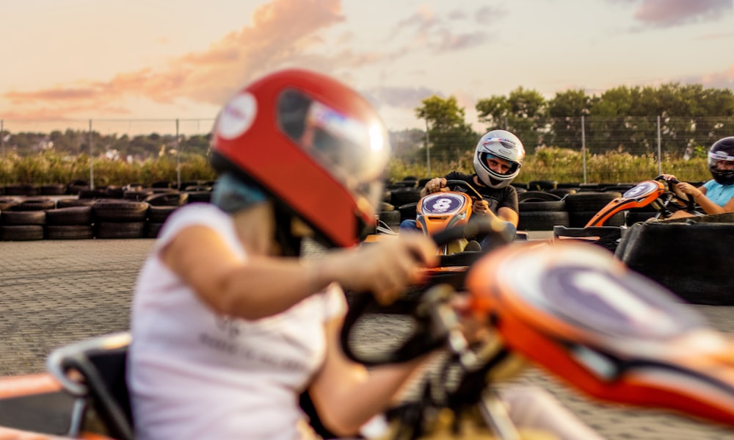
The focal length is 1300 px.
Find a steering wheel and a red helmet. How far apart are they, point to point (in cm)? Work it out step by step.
Steering wheel: at (418, 309), depth ≈ 216.0 cm
Red helmet: at (307, 150), depth ≈ 216.5 cm
Offset in the image plane ≈ 32.2 cm
Depth offset = 216.5 − 216.0 = 0.5 cm
Distance = √(offset in the image plane² + depth offset²) = √(32.2² + 0.5²) = 32.2 cm
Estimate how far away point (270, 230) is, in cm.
221.0
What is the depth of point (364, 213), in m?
2.198
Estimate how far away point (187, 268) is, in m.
2.127
